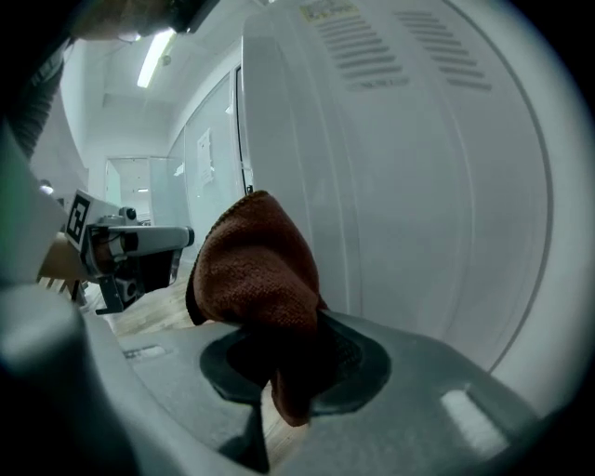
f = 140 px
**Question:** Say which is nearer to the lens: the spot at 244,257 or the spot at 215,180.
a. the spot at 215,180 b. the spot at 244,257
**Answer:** b

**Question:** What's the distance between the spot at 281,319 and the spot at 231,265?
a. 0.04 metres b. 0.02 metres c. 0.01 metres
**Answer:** a

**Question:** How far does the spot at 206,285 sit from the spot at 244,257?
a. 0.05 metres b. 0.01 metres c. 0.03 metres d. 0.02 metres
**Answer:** c

